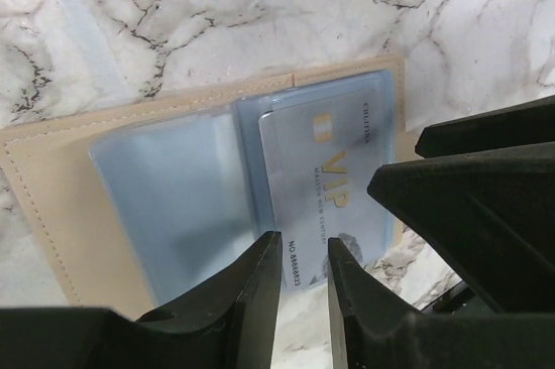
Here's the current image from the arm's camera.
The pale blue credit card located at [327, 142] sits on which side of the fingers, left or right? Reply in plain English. Pretty sure it's right.
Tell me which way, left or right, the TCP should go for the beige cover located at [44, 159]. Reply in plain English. Left, I think.
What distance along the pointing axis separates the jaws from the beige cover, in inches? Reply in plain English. 0.4 in.
